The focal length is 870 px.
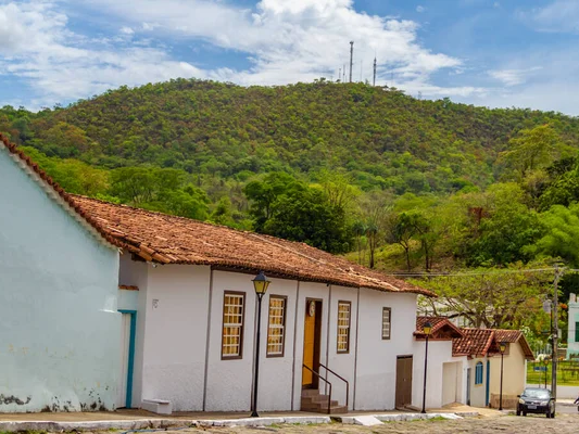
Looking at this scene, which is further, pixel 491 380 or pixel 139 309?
pixel 491 380

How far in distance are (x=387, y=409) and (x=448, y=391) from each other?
727cm

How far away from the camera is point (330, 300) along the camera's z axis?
23004mm

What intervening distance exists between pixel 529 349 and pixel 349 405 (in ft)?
69.4

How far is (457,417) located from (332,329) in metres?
6.30

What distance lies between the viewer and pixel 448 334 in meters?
31.9

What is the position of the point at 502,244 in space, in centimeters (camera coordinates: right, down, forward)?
(1837, 239, 7500)

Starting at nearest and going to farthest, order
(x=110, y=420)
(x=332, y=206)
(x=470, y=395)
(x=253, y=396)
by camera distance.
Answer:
(x=110, y=420), (x=253, y=396), (x=470, y=395), (x=332, y=206)

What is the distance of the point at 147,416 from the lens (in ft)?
47.1

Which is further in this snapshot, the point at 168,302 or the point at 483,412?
the point at 483,412

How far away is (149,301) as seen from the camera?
15547 mm

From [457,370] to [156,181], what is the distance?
46.5 meters

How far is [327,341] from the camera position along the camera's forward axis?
22.8 meters

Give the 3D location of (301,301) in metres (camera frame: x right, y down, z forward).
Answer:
(0.29, 2.06, 21.25)

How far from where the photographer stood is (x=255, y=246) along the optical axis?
879 inches

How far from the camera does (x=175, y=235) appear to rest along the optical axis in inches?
713

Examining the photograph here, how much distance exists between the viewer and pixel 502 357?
126ft

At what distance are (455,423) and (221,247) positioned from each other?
8.52m

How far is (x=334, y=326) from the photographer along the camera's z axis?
23.2m

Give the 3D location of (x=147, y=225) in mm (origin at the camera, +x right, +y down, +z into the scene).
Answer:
(-3004, 172, 18319)

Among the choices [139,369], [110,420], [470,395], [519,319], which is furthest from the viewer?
[519,319]

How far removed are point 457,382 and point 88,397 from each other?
23.2m

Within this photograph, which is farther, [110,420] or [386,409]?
[386,409]
